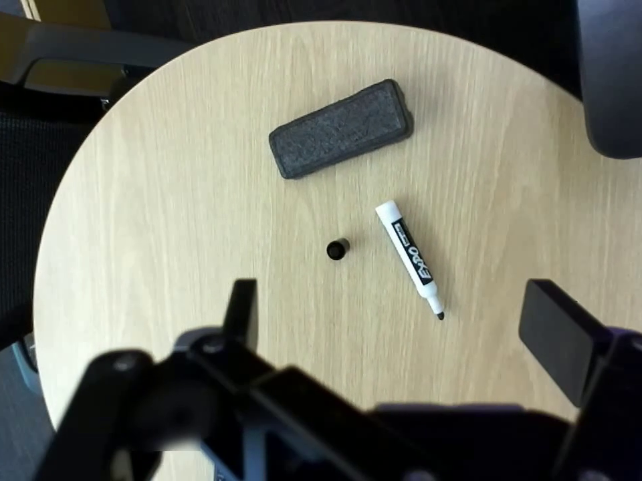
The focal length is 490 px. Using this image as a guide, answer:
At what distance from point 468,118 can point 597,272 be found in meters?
0.168

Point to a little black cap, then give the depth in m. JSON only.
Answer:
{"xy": [338, 250], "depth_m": 0.463}

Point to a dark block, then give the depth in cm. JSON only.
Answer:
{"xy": [340, 129], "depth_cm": 44.2}

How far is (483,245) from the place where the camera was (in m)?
0.445

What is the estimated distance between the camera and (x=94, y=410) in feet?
0.297

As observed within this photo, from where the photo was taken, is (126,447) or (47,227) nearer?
(126,447)

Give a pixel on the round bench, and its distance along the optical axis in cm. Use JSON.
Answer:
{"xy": [145, 234], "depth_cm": 56.5}

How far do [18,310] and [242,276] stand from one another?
0.489 meters

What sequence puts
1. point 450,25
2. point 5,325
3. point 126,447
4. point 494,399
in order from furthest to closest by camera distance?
point 450,25 > point 5,325 > point 494,399 > point 126,447

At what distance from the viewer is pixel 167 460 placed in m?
0.611

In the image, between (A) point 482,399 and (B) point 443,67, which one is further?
(A) point 482,399

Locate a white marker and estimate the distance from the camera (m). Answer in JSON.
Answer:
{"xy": [406, 252], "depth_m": 0.450}

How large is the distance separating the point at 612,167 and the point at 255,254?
333 mm

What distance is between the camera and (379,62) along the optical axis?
444 mm

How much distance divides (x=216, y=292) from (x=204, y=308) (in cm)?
2.7

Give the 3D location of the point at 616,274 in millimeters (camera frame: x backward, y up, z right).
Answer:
(-417, -28, 242)

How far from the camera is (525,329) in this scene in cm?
16.3

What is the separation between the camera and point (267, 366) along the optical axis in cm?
10.5

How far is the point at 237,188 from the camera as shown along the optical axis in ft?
1.685

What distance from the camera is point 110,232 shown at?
582 mm

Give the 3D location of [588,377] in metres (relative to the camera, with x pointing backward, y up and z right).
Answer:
(-0.129, -0.035, 0.068)
